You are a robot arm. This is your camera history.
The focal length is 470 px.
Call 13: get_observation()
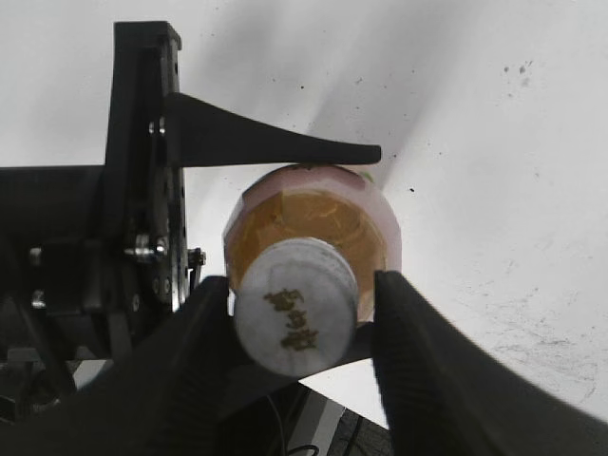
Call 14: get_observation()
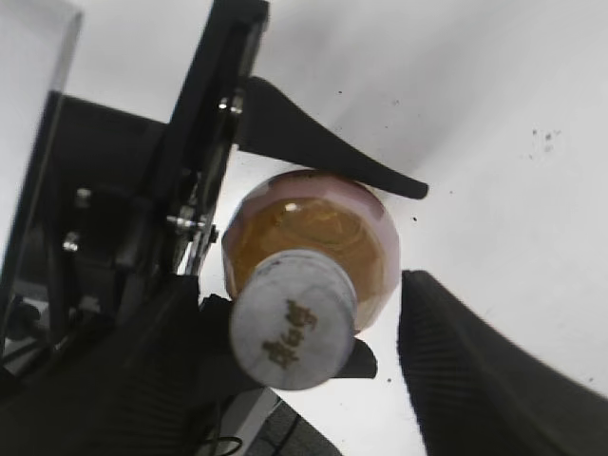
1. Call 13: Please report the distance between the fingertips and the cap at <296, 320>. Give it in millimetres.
13 mm
